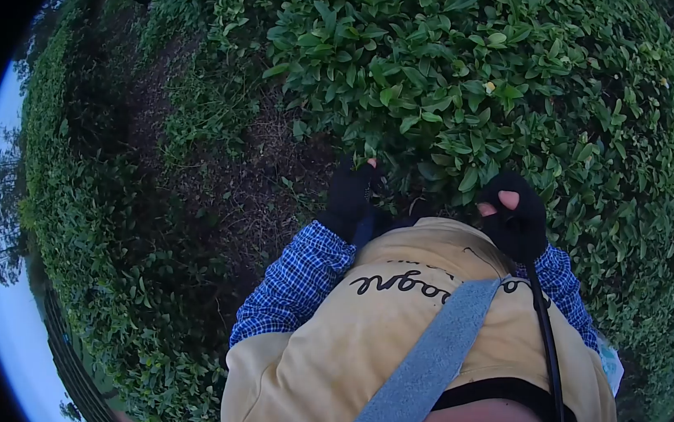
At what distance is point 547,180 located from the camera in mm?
304

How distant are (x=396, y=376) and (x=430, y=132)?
366 mm

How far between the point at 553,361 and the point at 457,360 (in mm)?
90

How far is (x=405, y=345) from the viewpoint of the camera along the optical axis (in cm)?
17.0

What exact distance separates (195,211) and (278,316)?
142.1 cm

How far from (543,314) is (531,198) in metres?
0.127

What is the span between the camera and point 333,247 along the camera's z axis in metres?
0.348

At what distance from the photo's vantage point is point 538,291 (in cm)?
16.8

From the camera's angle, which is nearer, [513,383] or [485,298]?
[513,383]

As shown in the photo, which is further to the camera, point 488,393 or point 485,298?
point 485,298

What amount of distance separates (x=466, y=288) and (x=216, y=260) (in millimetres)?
1090

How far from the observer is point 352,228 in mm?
387

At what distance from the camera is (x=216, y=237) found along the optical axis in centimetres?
144.2

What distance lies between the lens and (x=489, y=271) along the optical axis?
0.838 feet

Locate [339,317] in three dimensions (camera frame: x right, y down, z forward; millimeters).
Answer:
(1, 86, 193)

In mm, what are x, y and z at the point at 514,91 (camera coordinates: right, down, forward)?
(253, -181, 274)

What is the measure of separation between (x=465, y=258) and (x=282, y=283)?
24.3 cm

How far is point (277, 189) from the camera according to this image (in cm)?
130.4

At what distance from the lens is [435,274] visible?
22.7 centimetres

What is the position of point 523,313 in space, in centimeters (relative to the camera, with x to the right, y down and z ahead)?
(15.6, 8.6, 15.9)
